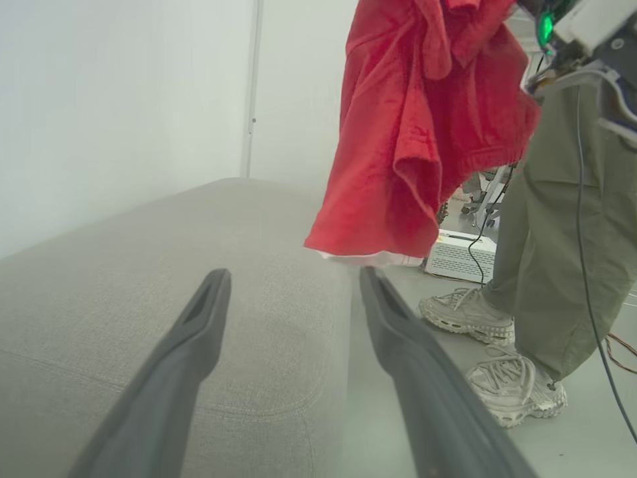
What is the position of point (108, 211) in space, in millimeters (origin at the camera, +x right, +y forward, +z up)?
(-560, 830, 74)

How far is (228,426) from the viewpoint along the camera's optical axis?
28.6 cm

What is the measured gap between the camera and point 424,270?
4.760 feet

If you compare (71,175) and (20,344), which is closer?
(20,344)

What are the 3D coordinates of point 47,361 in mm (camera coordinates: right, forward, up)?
(-275, 300, -124)

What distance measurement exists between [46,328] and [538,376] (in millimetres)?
901

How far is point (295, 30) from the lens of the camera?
4.811 ft

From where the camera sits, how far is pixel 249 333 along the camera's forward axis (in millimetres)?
364

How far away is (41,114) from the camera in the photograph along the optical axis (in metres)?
0.59

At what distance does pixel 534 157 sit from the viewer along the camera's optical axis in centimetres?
70.0

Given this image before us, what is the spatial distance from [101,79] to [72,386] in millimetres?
719

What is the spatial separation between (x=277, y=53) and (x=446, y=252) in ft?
3.89

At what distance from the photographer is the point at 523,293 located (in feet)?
2.33

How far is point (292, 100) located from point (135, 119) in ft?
2.88

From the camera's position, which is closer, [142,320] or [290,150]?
[142,320]

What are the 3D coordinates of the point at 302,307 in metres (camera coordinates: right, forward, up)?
(-0.021, 0.438, -0.094)

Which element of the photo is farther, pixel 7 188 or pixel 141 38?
pixel 141 38

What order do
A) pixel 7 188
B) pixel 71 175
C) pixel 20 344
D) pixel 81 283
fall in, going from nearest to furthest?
1. pixel 20 344
2. pixel 81 283
3. pixel 7 188
4. pixel 71 175

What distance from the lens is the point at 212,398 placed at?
0.969ft

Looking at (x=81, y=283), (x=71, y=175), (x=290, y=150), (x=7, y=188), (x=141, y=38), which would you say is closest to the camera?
(x=81, y=283)

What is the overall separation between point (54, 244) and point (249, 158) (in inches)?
50.59

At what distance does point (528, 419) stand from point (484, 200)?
198.4 cm

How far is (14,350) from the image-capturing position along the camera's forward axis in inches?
11.96
